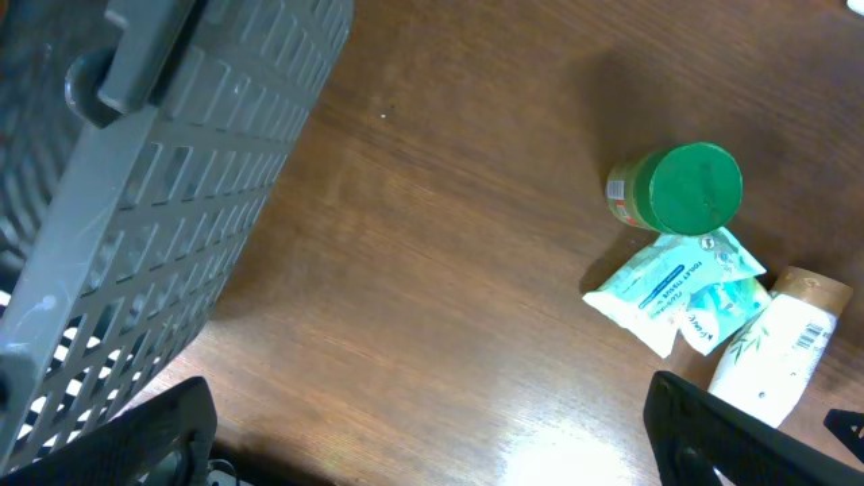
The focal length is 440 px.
Query: How far away from the viewer does the grey slotted basket at column 169, row 176 sit? Use centimeters. Return JSON.
Result: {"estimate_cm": 18.1}
Query: How big a vertical shift, in the gripper's frame, aims the gripper at the grey slotted basket at column 169, row 176? Use centimeters. Return JSON. Count down as positive.
Result: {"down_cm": -1.8}
Query: The grey slotted basket at column 169, row 176, left or right of the fingertips, and how much? Use centimeters. Return JSON. Positive means right.
Result: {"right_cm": -11.0}
